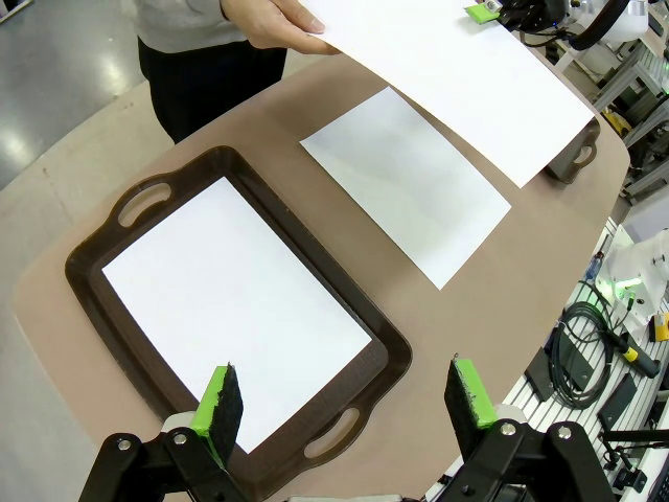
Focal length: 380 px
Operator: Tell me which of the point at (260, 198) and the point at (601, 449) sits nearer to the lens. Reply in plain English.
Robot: That would be the point at (260, 198).
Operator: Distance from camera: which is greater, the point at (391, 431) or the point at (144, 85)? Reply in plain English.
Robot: The point at (144, 85) sits farther back.
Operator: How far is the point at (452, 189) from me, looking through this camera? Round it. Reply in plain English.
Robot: Roughly 57 centimetres from the viewpoint.
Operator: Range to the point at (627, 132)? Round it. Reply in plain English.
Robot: Somewhere near 176 centimetres.
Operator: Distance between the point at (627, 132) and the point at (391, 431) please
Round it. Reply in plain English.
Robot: They're about 240 centimetres apart.
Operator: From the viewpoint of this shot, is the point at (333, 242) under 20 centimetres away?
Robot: No
